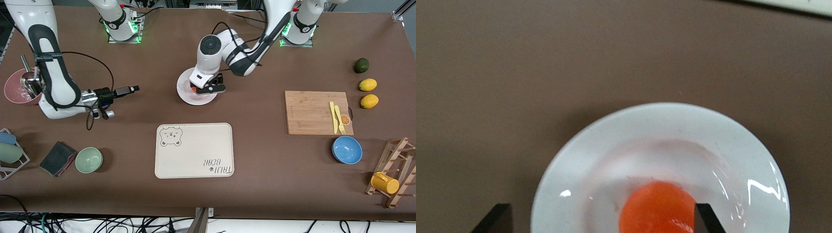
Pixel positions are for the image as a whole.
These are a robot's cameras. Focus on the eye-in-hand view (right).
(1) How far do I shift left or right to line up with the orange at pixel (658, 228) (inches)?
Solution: right: 1.5 in
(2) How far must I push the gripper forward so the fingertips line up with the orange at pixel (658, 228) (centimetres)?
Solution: 6.8 cm
